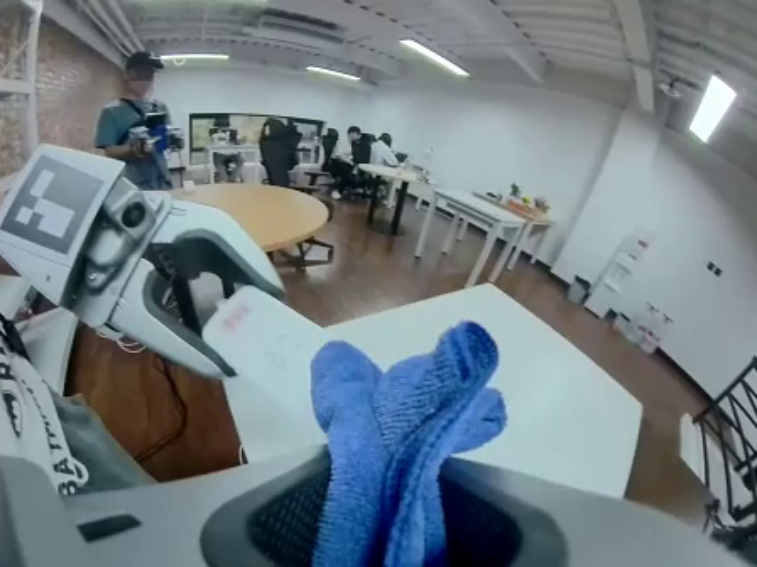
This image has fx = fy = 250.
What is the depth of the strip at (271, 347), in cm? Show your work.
Actual span: about 5.4 cm
Endpoints: (250, 381), (294, 311)
Apparent span = sqrt((294 - 250)^2 + (381 - 311)^2) = 83 px
Depth = focal length * actual span / apparent span = 250 * 5.4 / 83 = 16.3 cm
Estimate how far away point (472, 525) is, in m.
0.066
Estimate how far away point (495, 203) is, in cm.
295.1
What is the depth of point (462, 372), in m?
0.084
